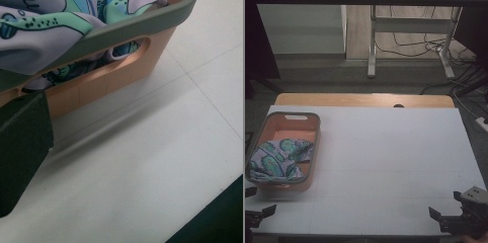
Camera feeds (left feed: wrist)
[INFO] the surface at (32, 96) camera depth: 8.3 centimetres.
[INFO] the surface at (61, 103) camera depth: 15.7 centimetres.
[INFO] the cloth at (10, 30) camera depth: 8.2 centimetres.
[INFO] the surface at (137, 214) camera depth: 15.8 centimetres.
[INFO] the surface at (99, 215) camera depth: 15.5 centimetres.
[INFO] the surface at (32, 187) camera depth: 15.7 centimetres.
